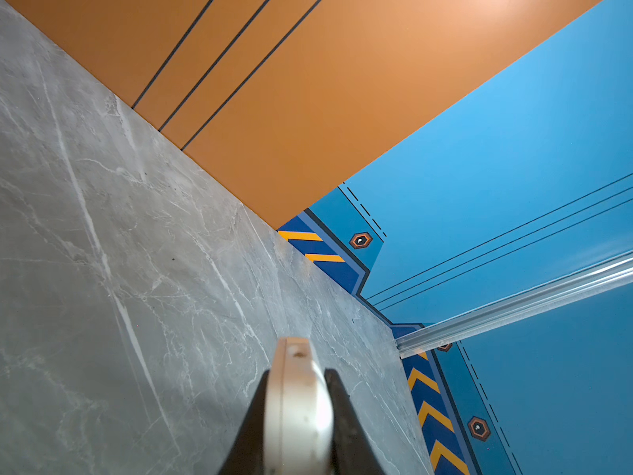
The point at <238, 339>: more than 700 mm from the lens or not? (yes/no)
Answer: No.
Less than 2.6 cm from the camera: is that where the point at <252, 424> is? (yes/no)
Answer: No.
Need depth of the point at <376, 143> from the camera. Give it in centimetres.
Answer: 40.2 cm.
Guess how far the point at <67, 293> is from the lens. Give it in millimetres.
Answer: 193 mm.
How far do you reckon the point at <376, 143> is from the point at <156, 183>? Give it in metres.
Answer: 0.306 m.
